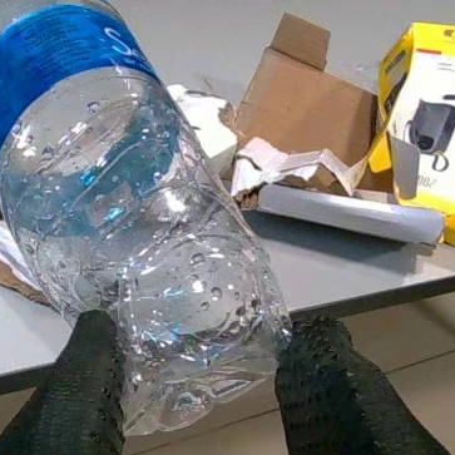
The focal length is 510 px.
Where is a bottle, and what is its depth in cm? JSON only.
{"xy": [127, 228], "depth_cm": 10.5}
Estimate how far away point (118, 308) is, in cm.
10.1
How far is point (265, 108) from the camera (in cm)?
38.4
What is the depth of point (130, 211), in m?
0.105
